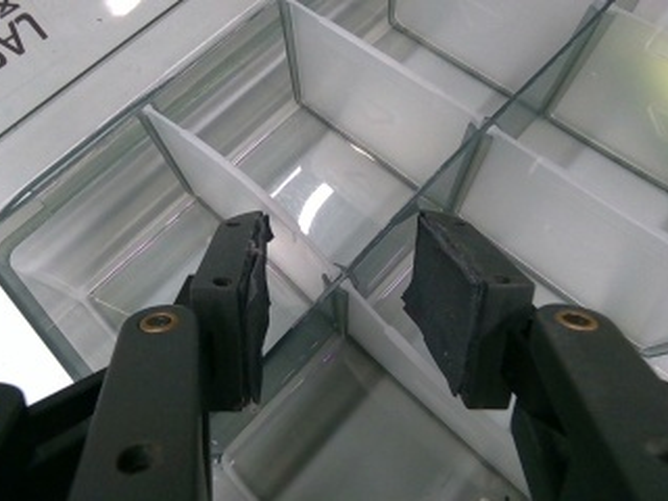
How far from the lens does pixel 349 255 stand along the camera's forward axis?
0.136 m

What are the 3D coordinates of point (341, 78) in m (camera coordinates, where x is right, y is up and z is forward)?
(0.002, 0.049, 0.128)

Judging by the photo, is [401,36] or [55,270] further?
[401,36]

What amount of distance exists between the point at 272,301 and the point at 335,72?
0.068 meters

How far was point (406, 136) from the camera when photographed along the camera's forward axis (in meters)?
0.128

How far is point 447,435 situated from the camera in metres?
0.116

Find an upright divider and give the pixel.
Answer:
(287, 268)

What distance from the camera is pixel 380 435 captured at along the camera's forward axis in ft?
0.383

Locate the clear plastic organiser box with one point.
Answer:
(370, 178)

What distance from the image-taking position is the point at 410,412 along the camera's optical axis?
0.118 meters

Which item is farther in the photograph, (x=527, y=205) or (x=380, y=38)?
(x=380, y=38)

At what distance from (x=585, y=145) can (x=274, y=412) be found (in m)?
0.126

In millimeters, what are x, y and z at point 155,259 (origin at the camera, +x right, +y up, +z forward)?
(-55, -3, 137)

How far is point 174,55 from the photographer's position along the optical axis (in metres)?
0.169

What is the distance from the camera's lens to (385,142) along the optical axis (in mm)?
138

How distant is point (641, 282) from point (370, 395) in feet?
0.225

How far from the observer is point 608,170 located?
0.474ft

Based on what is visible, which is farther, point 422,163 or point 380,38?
point 380,38
